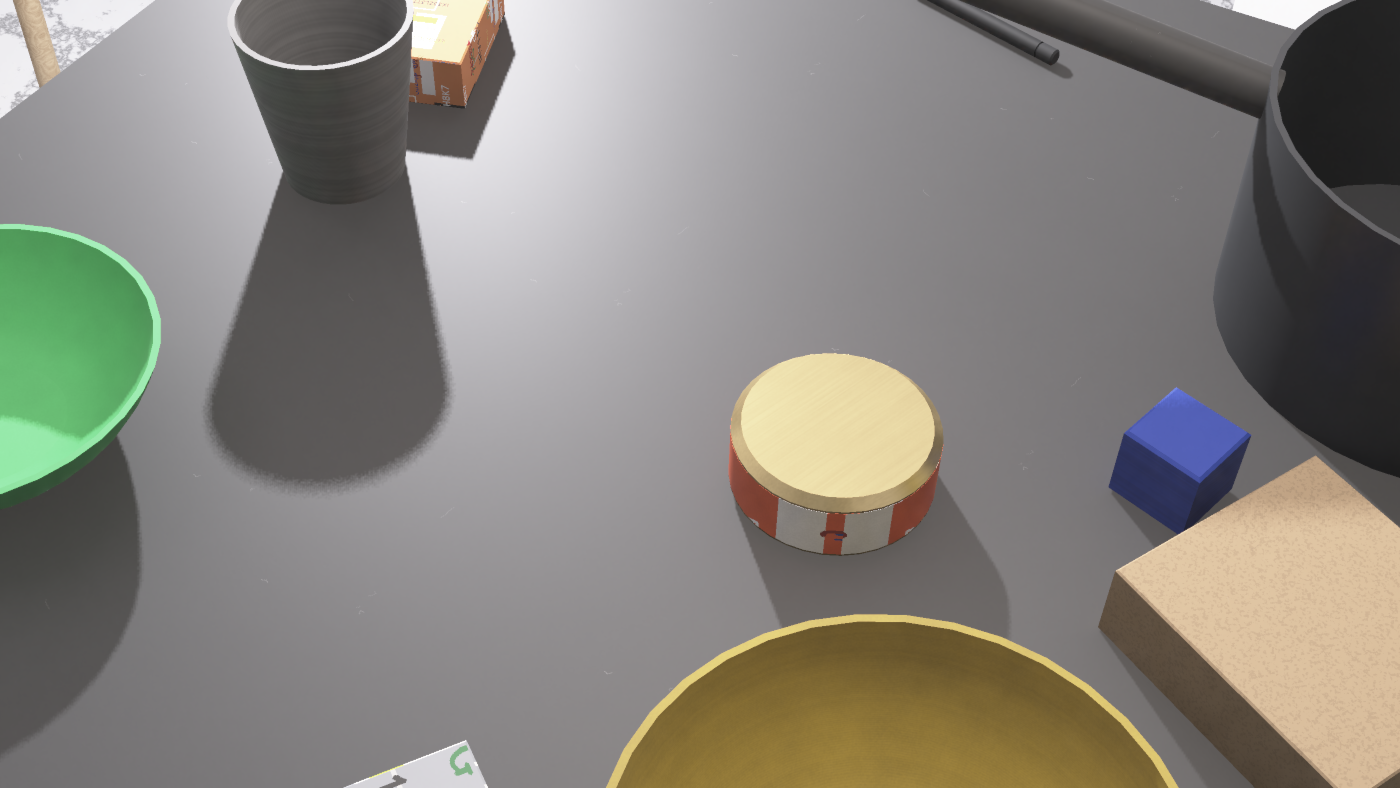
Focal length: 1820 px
Out of the cube @ (1178,461) and the surface at (996,261), closest to the camera is the cube @ (1178,461).
The depth of the cup @ (332,106) is 80 cm.
In the real scene, the surface at (802,334) and the cube @ (1178,461) are separated by 18 cm, point to point.
In this image, the depth of the surface at (3,450) is roughly 74 cm.
